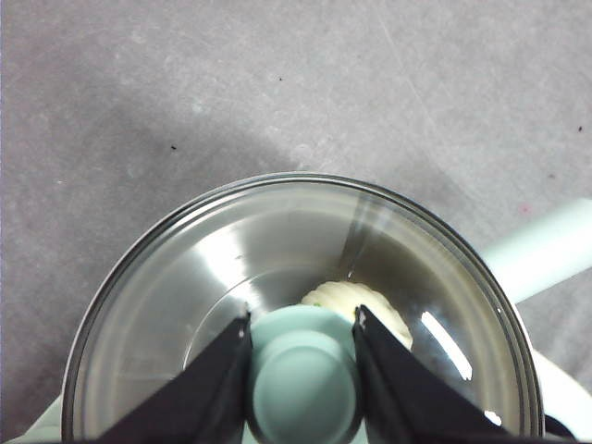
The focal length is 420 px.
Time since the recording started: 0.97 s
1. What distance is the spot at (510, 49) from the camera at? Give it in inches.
Around 14.2 inches
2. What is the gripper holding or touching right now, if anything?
The gripper's dark fingers are at the pale green knob of a glass lid.
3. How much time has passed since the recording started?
0.97 s have passed since the recording started.
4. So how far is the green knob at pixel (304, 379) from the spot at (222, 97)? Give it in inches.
Around 11.2 inches
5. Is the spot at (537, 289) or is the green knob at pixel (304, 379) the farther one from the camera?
The spot at (537, 289)
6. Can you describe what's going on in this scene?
A round glass lid with a metal rim and a pale green knob sits between the dark fingers of a gripper. A pale yellow, ridged item shows through the glass, and a pale green handle extends to the right. The surface around it is a mottled grey with a few small dark specks.
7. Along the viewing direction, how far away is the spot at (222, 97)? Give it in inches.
Around 13.4 inches
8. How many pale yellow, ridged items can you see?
There is one pale yellow, ridged item.
